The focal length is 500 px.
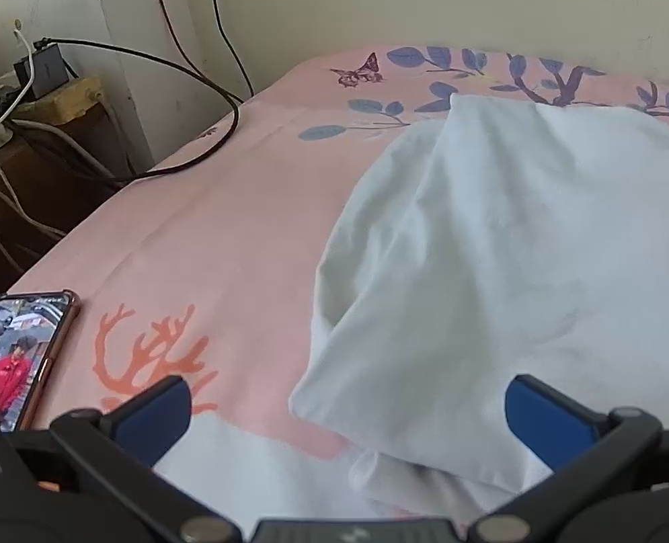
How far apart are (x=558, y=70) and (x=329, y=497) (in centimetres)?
46.1

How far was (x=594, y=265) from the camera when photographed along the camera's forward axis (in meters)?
0.188

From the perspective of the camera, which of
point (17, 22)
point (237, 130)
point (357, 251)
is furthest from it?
point (17, 22)

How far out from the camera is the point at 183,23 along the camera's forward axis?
0.591 meters

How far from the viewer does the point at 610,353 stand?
0.551 feet

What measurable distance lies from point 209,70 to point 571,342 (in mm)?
620

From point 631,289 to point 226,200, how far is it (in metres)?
0.264

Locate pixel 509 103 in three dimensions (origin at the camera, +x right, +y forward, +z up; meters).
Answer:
(0.095, 0.252, 0.092)

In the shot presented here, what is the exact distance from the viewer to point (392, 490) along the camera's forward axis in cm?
16.4

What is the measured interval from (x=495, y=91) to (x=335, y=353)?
361mm

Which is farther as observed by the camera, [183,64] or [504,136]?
[183,64]

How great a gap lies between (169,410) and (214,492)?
0.084 metres

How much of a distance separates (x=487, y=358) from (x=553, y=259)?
0.053 meters

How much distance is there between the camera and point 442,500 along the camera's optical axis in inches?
6.23

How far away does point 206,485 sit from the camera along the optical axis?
0.604 feet

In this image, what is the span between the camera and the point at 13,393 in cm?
22.4

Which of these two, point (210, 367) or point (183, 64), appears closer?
point (210, 367)

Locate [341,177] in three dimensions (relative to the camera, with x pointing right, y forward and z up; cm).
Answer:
(0.5, 34.5, 6.6)

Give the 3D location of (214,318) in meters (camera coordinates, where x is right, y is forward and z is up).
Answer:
(-0.063, 0.257, -0.024)

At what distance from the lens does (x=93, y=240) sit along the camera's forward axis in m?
0.337

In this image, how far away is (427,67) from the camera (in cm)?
50.5

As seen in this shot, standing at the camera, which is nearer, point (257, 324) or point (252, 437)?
point (252, 437)

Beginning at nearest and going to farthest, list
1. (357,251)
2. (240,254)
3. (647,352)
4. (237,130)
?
1. (647,352)
2. (357,251)
3. (240,254)
4. (237,130)
